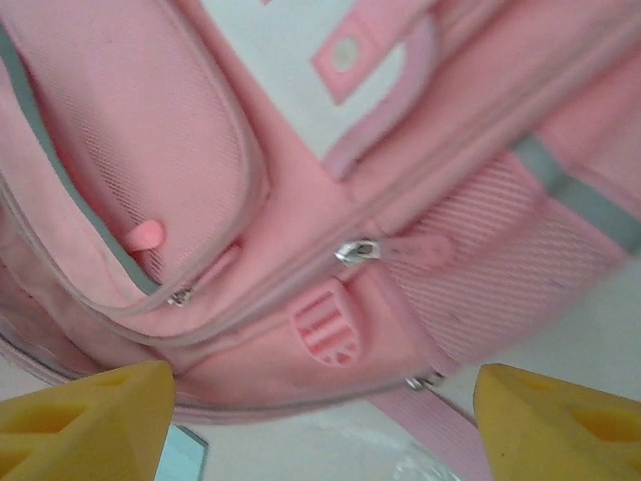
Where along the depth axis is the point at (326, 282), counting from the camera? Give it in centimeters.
The camera is 16.6 centimetres from the point at (326, 282).
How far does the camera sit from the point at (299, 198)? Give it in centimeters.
I'd estimate 16.0 centimetres.
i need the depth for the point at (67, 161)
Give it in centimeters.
The depth is 22.1 centimetres.
